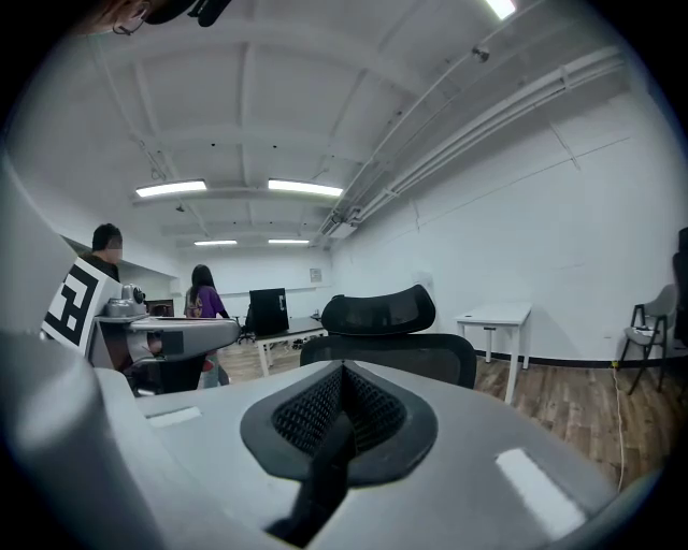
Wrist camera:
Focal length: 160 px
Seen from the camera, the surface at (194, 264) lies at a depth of 13.9ft.
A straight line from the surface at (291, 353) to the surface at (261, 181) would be 12.2ft long.
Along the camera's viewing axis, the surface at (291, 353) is 10.2ft out.
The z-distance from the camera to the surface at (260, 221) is 14.5ft.
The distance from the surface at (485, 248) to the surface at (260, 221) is 17.3ft.
